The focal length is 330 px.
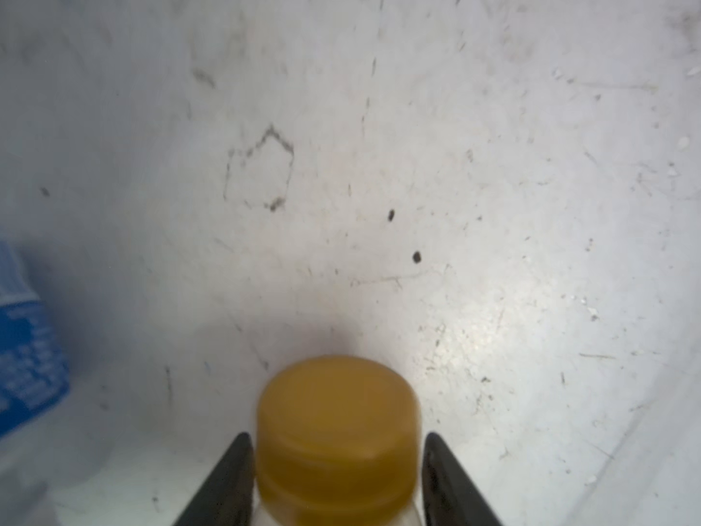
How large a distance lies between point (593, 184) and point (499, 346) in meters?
0.056

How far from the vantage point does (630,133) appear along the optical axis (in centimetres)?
10.5

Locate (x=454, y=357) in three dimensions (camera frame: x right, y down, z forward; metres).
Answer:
(0.034, 0.029, 0.110)

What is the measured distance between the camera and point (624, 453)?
11.7 cm

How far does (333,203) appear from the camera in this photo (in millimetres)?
103

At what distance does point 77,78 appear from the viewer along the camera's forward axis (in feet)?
0.314

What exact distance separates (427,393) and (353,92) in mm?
93

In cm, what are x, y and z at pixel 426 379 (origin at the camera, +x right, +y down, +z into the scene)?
(2.5, 3.7, 11.1)

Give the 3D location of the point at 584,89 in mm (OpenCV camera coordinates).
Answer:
(71, -50, 103)

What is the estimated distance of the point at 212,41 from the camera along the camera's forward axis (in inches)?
3.81

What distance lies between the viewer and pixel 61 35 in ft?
0.310

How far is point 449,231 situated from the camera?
0.106 meters

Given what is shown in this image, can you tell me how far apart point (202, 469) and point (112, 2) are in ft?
0.459

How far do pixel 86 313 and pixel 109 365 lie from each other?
1.7 centimetres

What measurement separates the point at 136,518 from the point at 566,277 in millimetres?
165

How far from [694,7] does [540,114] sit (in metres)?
0.053

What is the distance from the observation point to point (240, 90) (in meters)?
0.099

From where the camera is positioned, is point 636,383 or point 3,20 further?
point 636,383

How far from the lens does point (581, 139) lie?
0.344 feet
